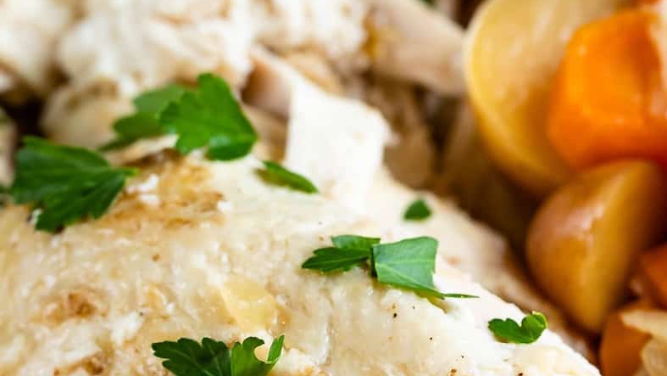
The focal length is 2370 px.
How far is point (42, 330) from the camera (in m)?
0.38
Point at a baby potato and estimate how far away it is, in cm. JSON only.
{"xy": [526, 66], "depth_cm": 44.5}
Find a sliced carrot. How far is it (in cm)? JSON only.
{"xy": [616, 97], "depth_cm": 42.7}
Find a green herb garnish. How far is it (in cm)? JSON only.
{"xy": [385, 262], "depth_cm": 37.5}
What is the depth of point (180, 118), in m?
0.41
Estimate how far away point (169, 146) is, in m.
0.41
